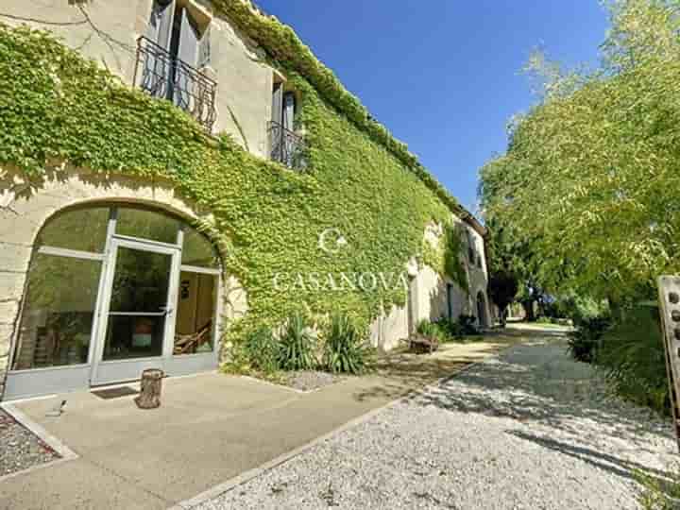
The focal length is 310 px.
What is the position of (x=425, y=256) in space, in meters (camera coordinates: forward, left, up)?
(11.88, -3.24, -0.05)

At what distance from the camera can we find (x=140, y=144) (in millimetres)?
4684

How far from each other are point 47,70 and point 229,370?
16.4 ft

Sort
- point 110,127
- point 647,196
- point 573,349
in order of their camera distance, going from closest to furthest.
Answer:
point 647,196
point 110,127
point 573,349

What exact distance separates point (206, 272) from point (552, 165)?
6270 millimetres

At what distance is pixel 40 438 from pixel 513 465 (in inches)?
158

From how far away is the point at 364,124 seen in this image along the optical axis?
958 centimetres

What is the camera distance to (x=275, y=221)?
21.4ft

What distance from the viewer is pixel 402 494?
2139mm

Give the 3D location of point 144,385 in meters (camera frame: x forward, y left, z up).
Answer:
(3.68, 2.30, -1.53)

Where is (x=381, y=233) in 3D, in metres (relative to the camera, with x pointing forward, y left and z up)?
(9.62, -1.26, 0.65)

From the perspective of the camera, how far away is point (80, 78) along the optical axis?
4.20 meters

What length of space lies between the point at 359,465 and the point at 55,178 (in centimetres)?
483

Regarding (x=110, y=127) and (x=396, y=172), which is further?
(x=396, y=172)

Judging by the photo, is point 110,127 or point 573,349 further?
point 573,349

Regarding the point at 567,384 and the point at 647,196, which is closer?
the point at 647,196

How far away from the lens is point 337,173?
8297 mm

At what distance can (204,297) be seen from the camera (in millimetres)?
5945

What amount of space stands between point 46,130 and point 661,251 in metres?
7.38

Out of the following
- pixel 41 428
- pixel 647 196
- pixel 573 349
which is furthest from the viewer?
pixel 573 349

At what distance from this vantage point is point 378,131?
33.2 ft

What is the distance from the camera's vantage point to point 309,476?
92.0 inches

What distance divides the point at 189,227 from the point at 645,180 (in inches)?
257
